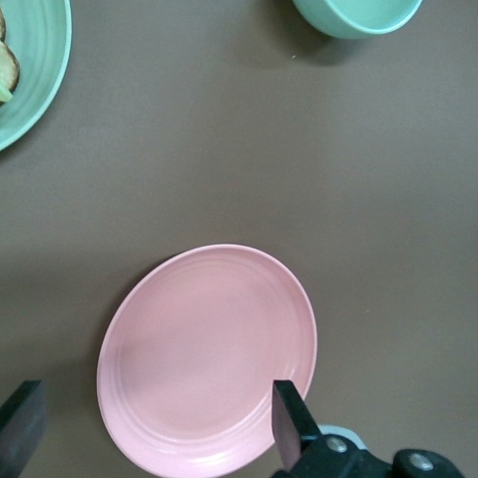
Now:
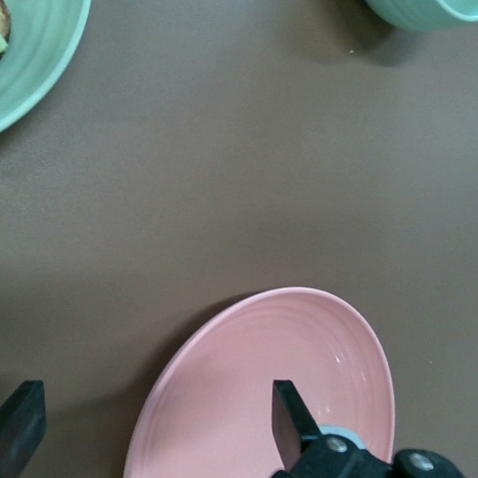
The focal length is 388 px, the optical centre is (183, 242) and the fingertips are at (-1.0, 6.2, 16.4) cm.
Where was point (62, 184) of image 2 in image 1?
[58, 171]
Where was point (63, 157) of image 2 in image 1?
[58, 152]
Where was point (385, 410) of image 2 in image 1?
[309, 343]
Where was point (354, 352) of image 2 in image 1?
[286, 298]
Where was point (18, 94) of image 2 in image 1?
[26, 114]
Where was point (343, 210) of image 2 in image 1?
[285, 185]
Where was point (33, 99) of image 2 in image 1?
[35, 118]
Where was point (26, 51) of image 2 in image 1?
[31, 83]
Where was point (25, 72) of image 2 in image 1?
[30, 98]
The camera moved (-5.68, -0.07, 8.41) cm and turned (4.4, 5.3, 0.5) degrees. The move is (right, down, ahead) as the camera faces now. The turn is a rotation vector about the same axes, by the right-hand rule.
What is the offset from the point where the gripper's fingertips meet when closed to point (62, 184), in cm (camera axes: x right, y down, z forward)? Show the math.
Match in image 1: (58, 171)
Lens distortion: small
Corrected for the turn = (58, 171) rotated by (-4.4, -5.3, -0.5) degrees = (18, 201)
Disparity in x = 18 − 62 = -44 px
Pixels from centre = 18 − 183 = -165 px
Depth = (focal length × move right − pixels from centre × move ahead) ÷ disparity = (388 × (-5.68) − (-165) × 8.41) ÷ (-44) = (-2203.84 − (-1387.65)) ÷ (-44) = -816.19 ÷ (-44) = 18.5 cm
Right of the camera = (x − centre x) × depth ÷ focal length = (62 − 183) × 18.5 ÷ 388 = -5.8 cm
Down from the camera = (y − centre y) × depth ÷ focal length = (184 − 242) × 18.5 ÷ 388 = -2.8 cm
Offset = (right, down, depth) − fingertips = (-5.8, -2.8, 18.5) − (-1.0, 6.2, 16.4) = (-4.8, -9.0, 2.1) cm
Between the fingers? no
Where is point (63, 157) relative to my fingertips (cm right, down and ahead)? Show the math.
Match in image 1: (58, 152)
Lens distortion: small
Corrected for the turn = (58, 152) rotated by (-4.4, -5.3, -0.5) degrees = (19, 182)
Disparity in x = 19 − 63 = -44 px
Pixels from centre = 19 − 183 = -164 px
Depth = (focal length × move right − pixels from centre × move ahead) ÷ disparity = (388 × (-5.68) − (-164) × 8.41) ÷ (-44) = (-2203.84 − (-1379.24)) ÷ (-44) = -824.6 ÷ (-44) = 18.7 cm
Right of the camera = (x − centre x) × depth ÷ focal length = (63 − 183) × 18.7 ÷ 388 = -5.8 cm
Down from the camera = (y − centre y) × depth ÷ focal length = (157 − 242) × 18.7 ÷ 388 = -4.1 cm
Offset = (right, down, depth) − fingertips = (-5.8, -4.1, 18.7) − (-1.0, 6.2, 16.4) = (-4.8, -10.3, 2.3) cm
Between the fingers? no
